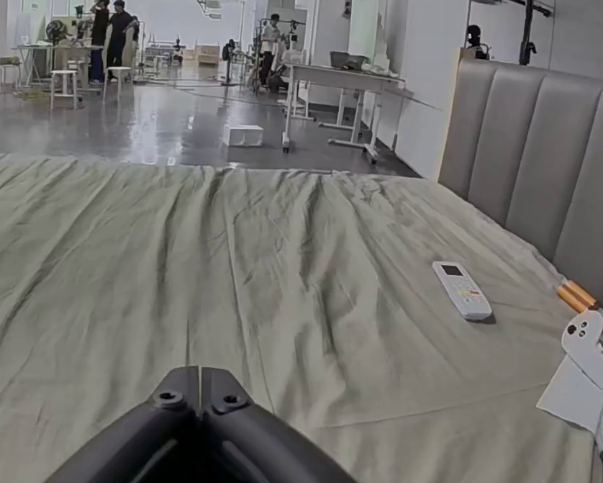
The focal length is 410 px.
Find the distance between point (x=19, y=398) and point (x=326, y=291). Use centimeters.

38.1 cm

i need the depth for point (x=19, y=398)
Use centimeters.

27.6 cm

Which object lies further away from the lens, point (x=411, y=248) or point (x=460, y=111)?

Point (x=460, y=111)

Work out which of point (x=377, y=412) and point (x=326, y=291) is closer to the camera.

Point (x=377, y=412)

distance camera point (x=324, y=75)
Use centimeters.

320.9 cm

